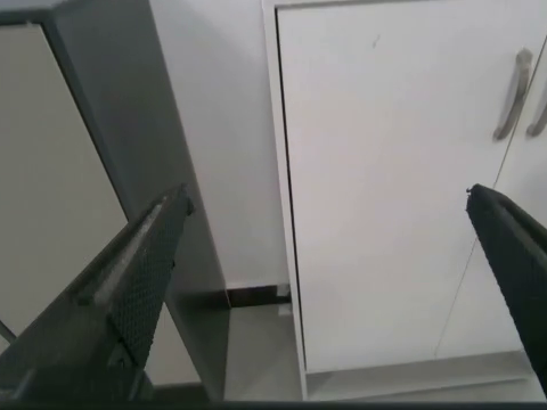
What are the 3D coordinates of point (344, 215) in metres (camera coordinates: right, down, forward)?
(0.068, 0.010, 0.349)

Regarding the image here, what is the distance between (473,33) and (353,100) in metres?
0.090

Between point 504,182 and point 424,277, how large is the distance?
0.472ft

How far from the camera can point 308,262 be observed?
0.404 metres

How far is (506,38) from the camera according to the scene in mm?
241

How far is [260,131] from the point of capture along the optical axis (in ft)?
1.673

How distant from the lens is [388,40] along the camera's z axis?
0.244m

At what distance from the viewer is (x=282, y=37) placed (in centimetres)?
24.3

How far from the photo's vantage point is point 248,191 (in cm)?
57.3

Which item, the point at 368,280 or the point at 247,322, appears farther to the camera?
the point at 247,322

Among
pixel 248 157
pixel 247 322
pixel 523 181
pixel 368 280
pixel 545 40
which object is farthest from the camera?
pixel 247 322

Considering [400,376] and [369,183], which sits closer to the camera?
[369,183]

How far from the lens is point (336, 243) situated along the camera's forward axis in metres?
0.377

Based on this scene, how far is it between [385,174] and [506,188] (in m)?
0.117

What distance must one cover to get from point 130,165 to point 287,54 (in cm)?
16.7

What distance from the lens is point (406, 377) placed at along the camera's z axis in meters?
0.648

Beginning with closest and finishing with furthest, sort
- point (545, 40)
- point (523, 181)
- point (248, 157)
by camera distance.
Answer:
point (545, 40), point (523, 181), point (248, 157)

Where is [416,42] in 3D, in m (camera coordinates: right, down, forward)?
(0.097, -0.110, 0.244)

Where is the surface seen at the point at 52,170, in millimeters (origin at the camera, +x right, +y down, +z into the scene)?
(-171, -27, 301)

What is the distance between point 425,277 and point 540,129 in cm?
19.8

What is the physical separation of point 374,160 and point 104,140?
211 millimetres

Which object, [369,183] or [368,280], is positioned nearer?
[369,183]

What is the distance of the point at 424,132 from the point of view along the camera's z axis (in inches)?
11.31
